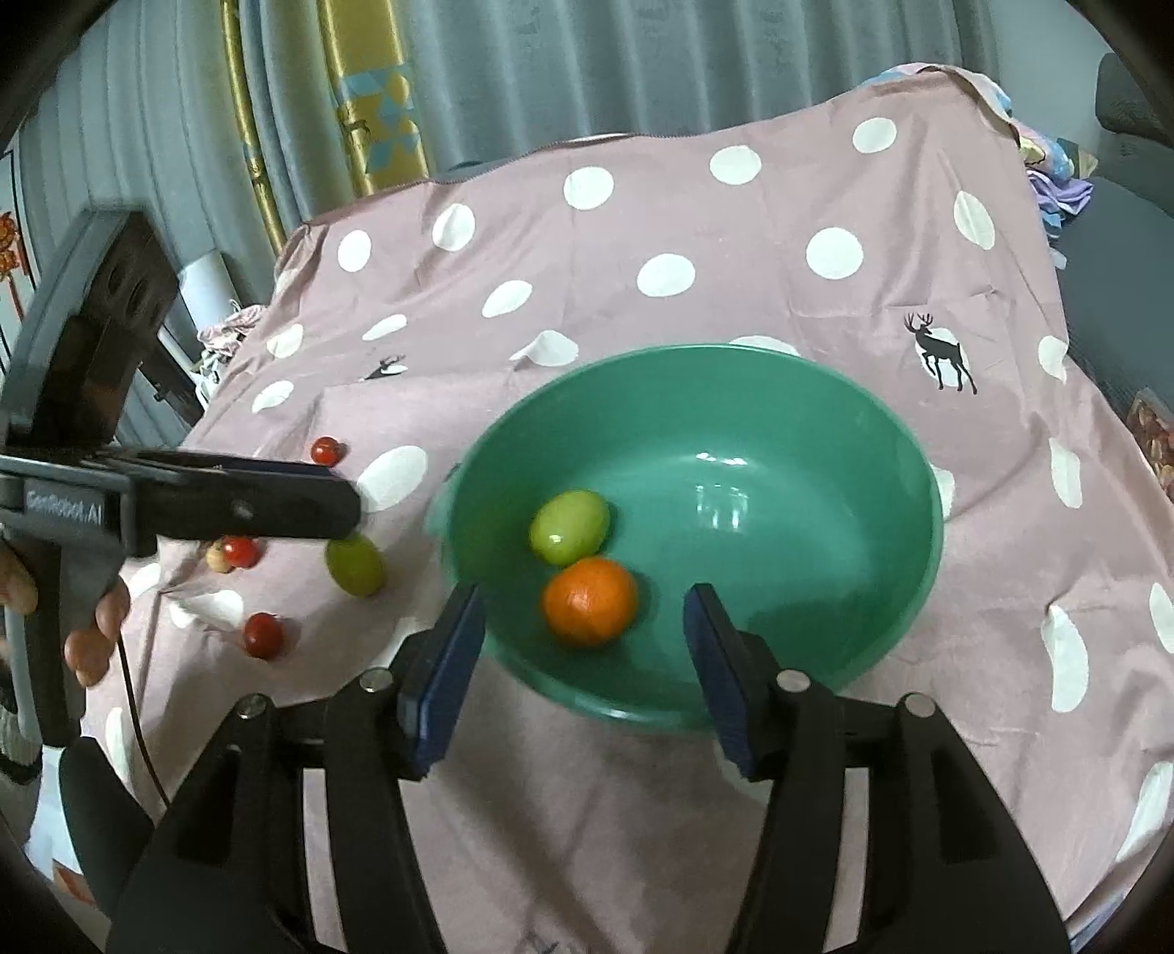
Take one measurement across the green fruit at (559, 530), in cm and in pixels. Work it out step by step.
Physical span ≈ 4.6 cm
Edges: (529, 544), (609, 510)
Span in pixels = sqrt((609 - 529)^2 + (544 - 510)^2) = 87 px
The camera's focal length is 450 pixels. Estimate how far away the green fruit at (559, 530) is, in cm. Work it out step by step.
Depth = focal length * physical span / span in pixels = 450 * 4.6 / 87 = 23.8 cm
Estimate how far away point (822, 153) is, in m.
0.396
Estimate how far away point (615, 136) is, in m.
0.502
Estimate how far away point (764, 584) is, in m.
0.210
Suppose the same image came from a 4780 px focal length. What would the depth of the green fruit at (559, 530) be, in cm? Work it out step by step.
Depth = focal length * physical span / span in pixels = 4780 * 4.6 / 87 = 252.7 cm
